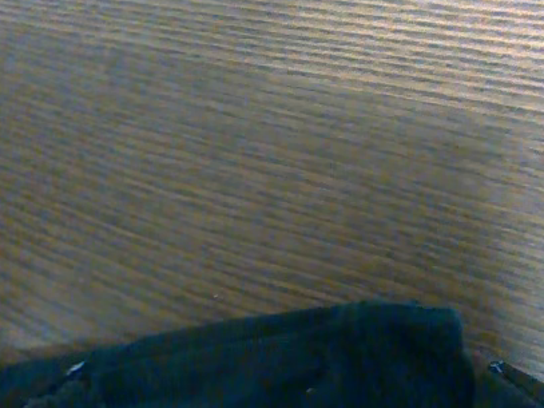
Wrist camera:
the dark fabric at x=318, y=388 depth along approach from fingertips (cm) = 0.7
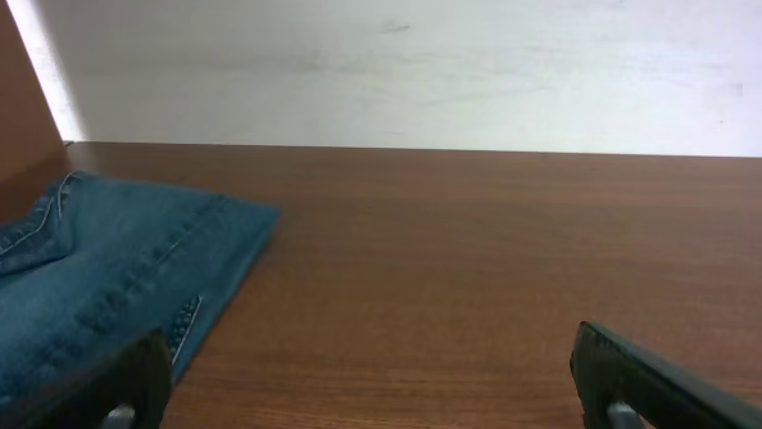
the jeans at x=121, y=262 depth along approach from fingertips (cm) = 19.6
